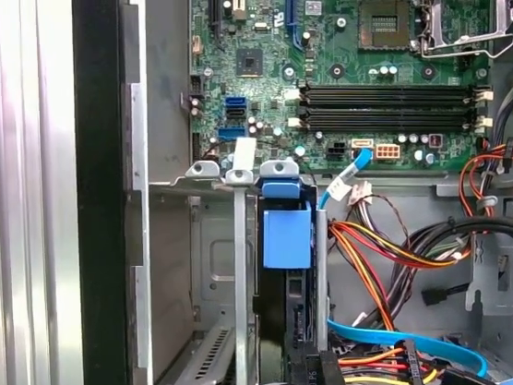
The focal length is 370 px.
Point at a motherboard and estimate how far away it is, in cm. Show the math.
Position in the image: (326, 80)
Endpoints: (190, 86), (484, 86)
Size in the image = 484 − 190 = 294 px
Physical size ≈ 23.8 cm
Depth = focal length × physical size ÷ size in the image = 370 × 23.8 ÷ 294 = 30.0 cm
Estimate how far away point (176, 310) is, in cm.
26.5
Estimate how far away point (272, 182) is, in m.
0.16
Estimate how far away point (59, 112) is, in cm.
31.8
